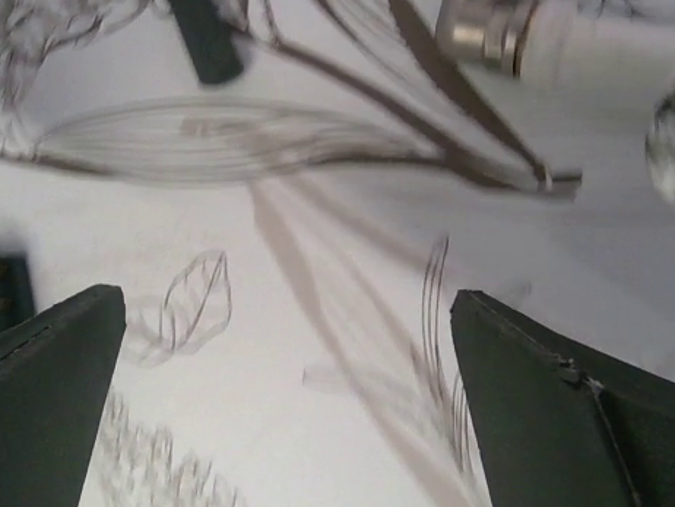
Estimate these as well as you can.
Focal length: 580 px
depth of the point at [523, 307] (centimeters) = 19.3
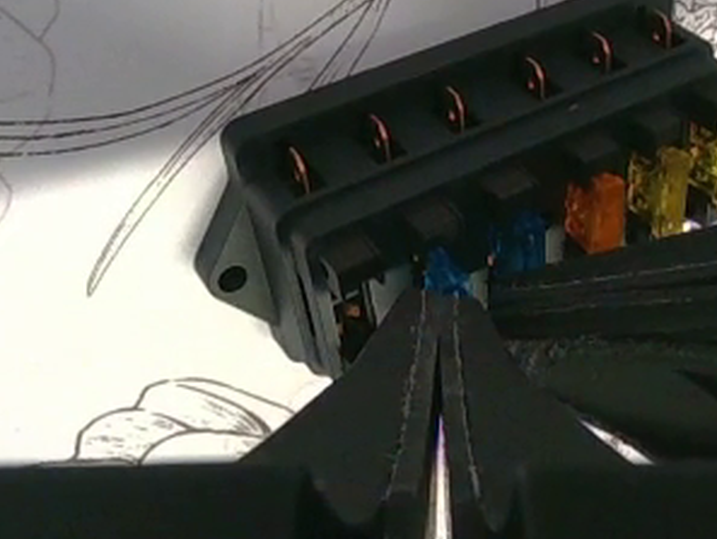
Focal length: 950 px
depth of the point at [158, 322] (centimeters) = 17.9
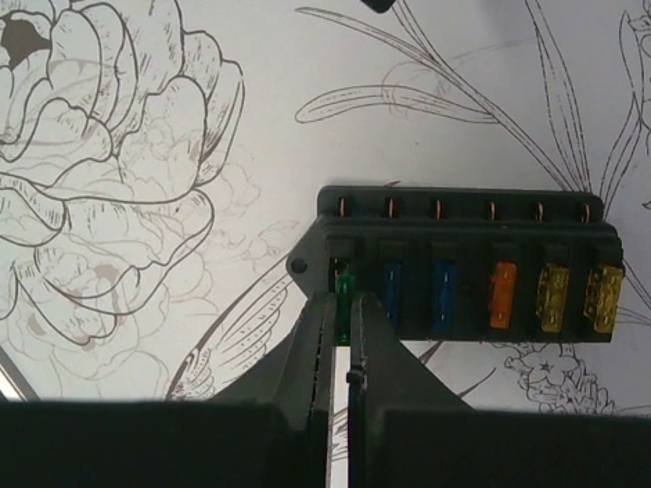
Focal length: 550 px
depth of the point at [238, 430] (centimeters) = 3.5
